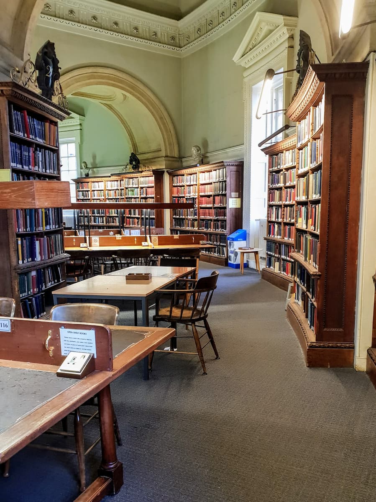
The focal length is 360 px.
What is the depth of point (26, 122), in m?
4.100
